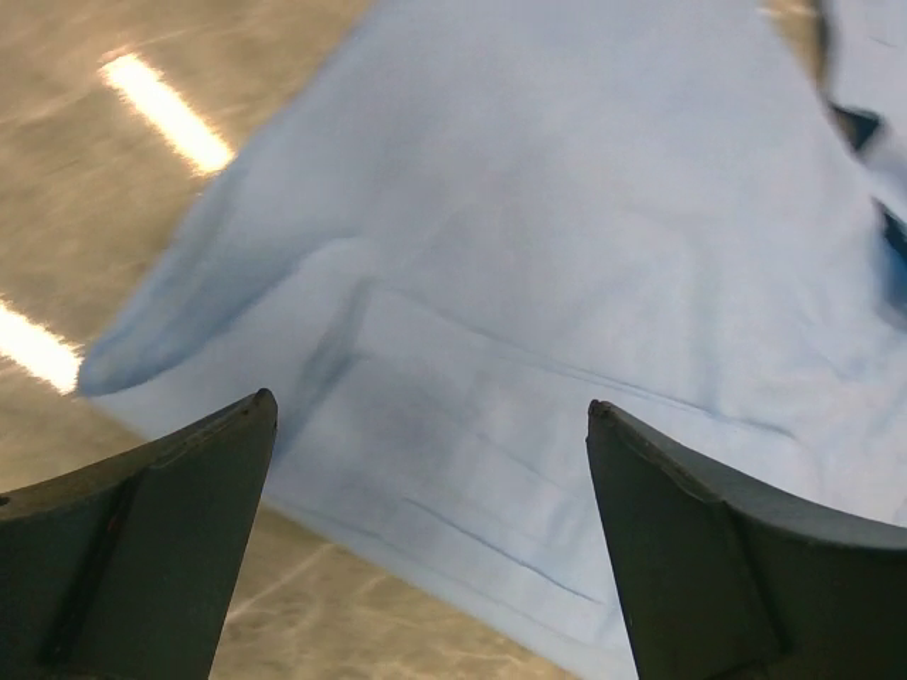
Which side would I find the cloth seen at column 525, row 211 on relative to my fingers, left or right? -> right
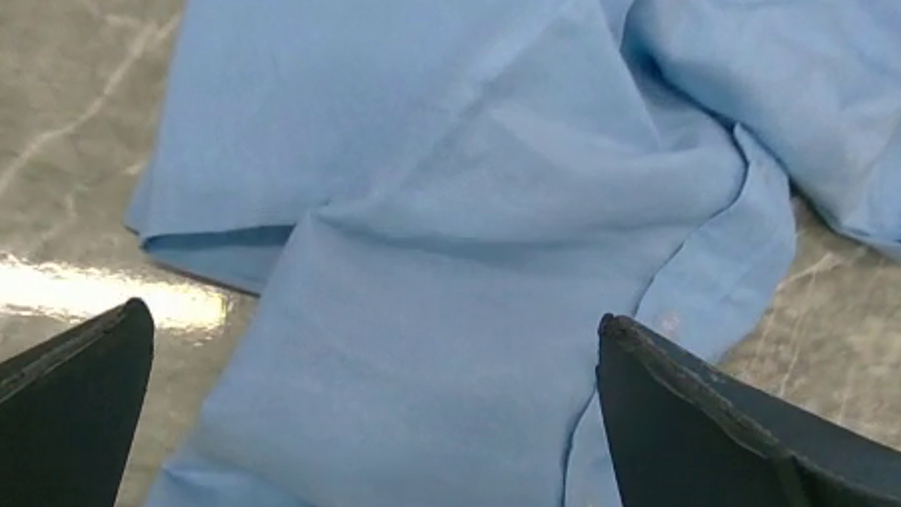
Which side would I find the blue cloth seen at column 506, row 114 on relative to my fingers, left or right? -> right
